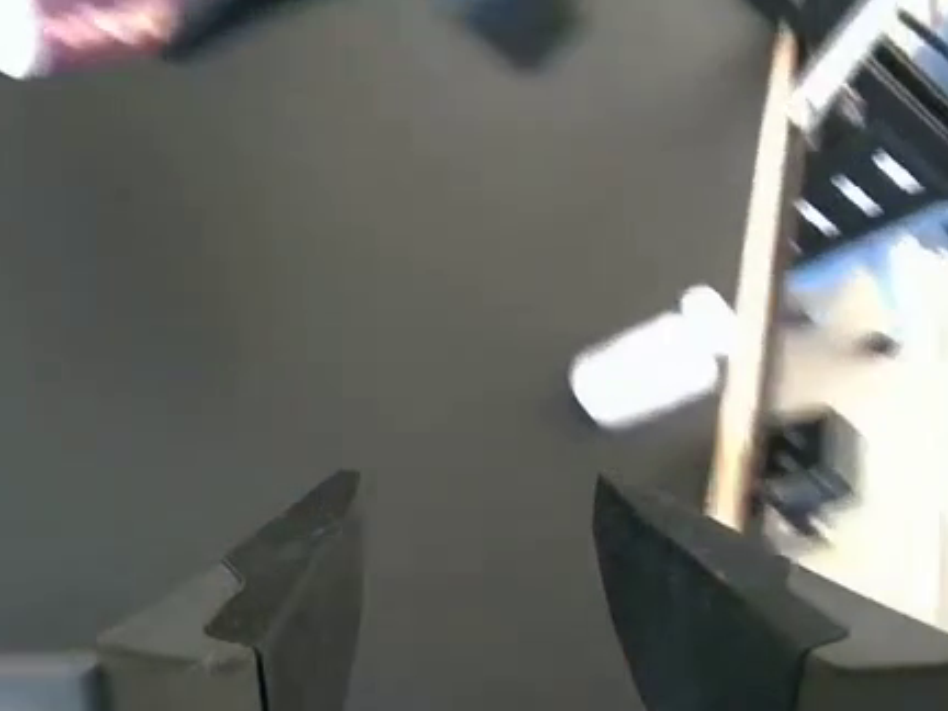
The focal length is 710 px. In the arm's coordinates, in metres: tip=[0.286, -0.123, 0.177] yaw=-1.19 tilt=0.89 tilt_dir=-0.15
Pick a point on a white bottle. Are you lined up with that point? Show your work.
White bottle: pixel (639, 374)
Spot straight below the gripper: (187, 594)
Offset right in the image ≈ 0.177 m
Offset up in the image ≈ 0.100 m
Image right, in the arm's axes = (cos(yaw), sin(yaw)) = (cos(-1.19), sin(-1.19)) = (0.372, -0.928)
Image up, in the arm's axes = (-sin(yaw), cos(yaw)) = (0.928, 0.372)
Move = offset right × image right + offset up × image up = 0.177 × (0.372, -0.928) + 0.100 × (0.928, 0.372) = (0.159, -0.127) m
Goal = tip + move = (0.286, -0.123) + (0.159, -0.127) = (0.445, -0.250) m
Length of the move = √(0.159² + (-0.127)²) = 0.203 m
Lined up (within 0.02 m)? 0.203 ≥ 0.02, so no
